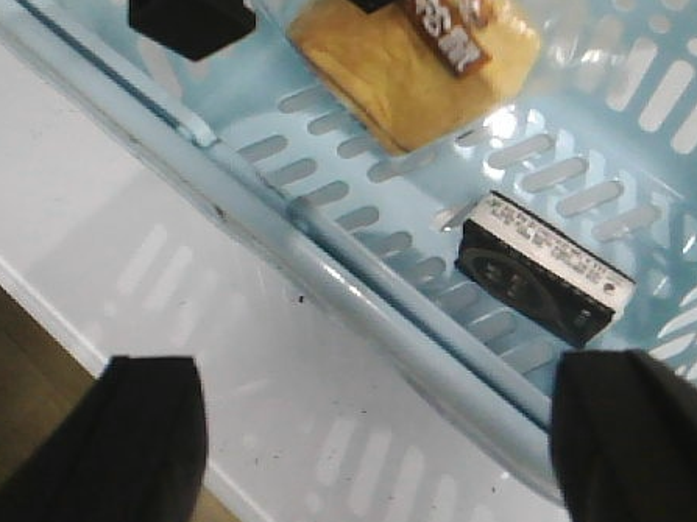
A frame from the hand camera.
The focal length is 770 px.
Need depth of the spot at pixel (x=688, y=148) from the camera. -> Roughly 14.7 inches
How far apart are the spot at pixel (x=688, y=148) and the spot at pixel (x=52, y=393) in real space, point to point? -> Roughly 41.0 inches
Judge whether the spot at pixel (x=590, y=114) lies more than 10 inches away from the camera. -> Yep
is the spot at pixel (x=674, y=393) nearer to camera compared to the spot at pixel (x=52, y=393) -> Yep
